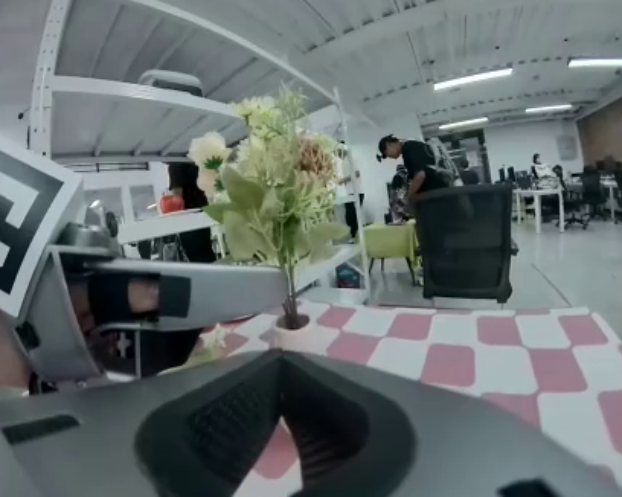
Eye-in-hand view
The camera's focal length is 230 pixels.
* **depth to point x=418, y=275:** 246.8 centimeters
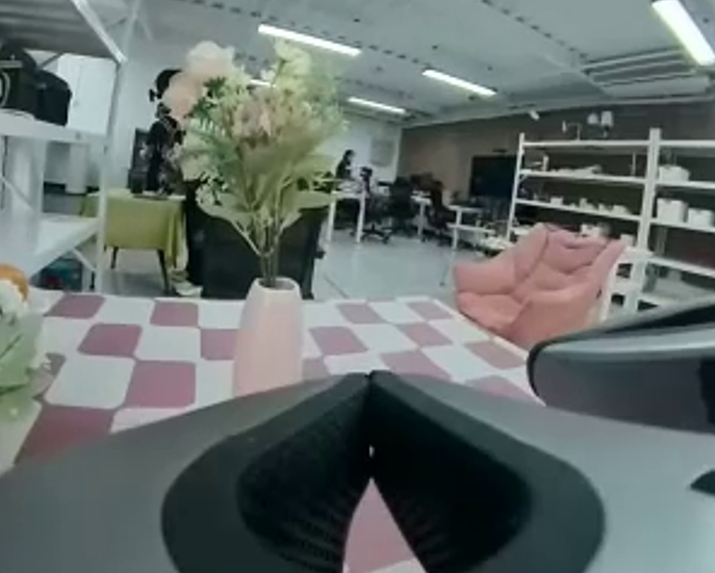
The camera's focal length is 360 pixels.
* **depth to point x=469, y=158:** 521.2 centimeters
